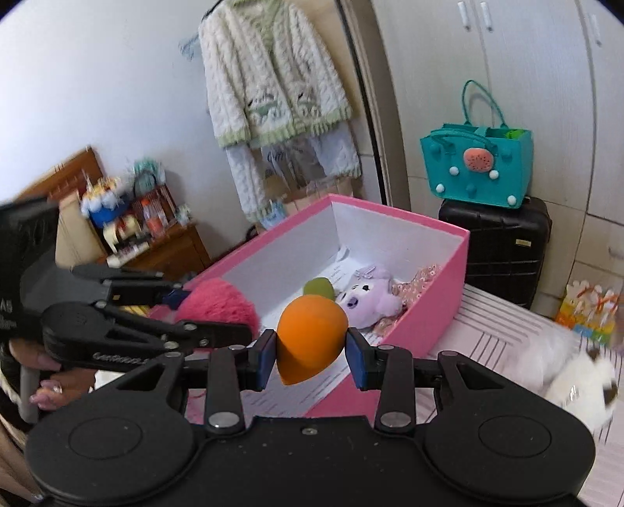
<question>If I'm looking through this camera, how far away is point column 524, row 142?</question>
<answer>about 56.1 cm</answer>
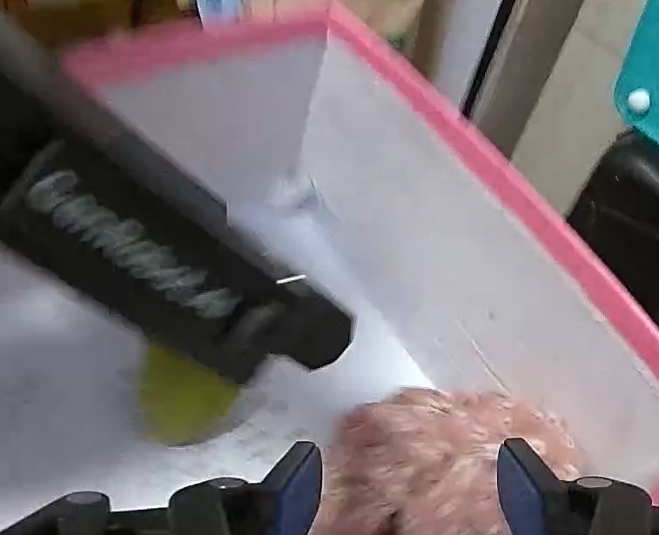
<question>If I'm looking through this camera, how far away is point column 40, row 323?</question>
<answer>about 26.0 cm</answer>
